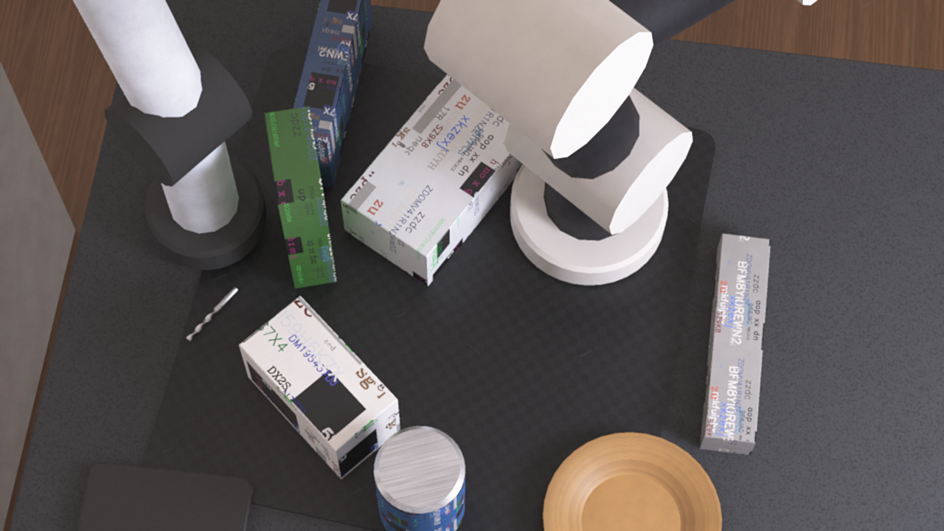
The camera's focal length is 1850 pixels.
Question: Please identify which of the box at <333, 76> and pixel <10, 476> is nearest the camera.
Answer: box at <333, 76>

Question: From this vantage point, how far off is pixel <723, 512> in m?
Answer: 1.60

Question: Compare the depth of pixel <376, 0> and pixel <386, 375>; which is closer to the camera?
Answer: pixel <386, 375>

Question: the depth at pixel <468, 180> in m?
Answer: 1.65

